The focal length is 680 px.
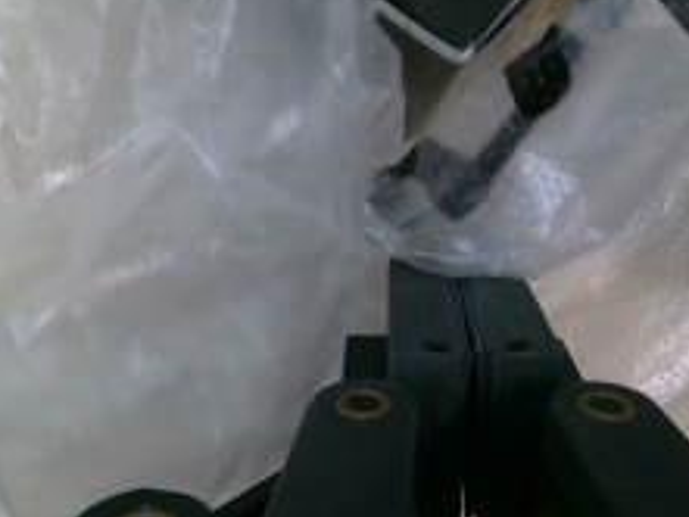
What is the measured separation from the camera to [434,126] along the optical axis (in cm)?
11.0

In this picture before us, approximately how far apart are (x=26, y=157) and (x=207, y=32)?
0.03 meters

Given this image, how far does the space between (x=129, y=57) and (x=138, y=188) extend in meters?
0.02

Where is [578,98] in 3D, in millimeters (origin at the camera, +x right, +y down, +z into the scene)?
(37, -25, 106)

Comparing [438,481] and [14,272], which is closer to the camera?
[438,481]

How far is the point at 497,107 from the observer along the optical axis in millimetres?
108

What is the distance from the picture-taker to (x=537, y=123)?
10.6cm

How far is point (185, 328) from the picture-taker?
11.3 cm

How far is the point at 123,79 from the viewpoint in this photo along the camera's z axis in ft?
0.37

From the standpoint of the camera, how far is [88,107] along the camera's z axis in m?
0.11

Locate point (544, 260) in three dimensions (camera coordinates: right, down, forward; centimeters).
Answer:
(3.3, 0.0, 11.0)

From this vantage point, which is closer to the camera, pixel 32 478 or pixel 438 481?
pixel 438 481

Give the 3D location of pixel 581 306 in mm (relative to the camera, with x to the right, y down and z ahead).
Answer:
(41, 8, 114)

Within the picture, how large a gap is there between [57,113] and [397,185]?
0.177 ft

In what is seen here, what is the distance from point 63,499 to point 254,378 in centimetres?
3.6

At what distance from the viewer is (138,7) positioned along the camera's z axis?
4.36 inches

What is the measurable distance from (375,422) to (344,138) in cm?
5.6

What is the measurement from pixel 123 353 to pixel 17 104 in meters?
0.04

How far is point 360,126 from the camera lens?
0.11 m

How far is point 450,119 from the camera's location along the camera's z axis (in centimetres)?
10.9

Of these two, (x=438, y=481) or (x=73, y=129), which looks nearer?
(x=438, y=481)
